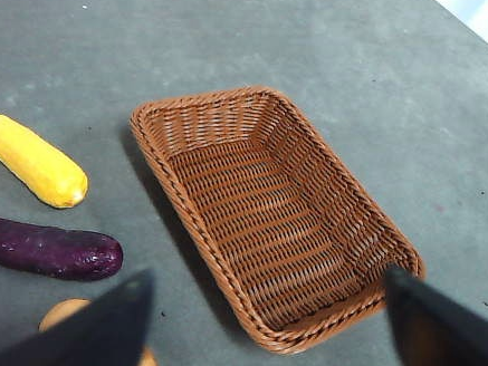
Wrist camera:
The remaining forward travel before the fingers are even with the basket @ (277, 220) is 14.9 inches.
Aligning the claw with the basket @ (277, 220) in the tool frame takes 0.3 inches right and 6.2 inches down.
